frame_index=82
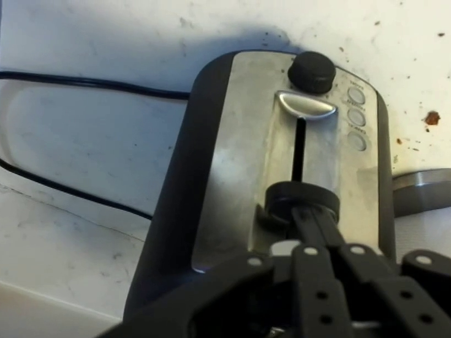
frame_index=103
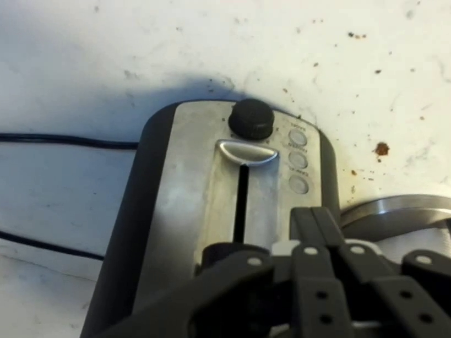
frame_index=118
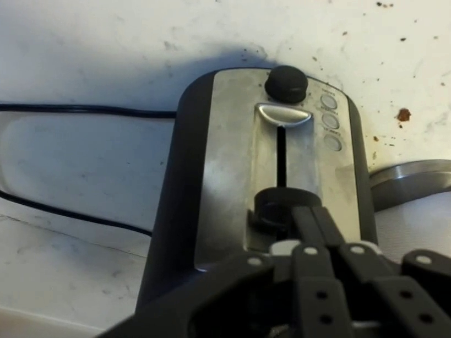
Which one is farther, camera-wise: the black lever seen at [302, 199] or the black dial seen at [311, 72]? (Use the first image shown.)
the black dial
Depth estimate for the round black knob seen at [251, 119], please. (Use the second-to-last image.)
roughly 238 mm
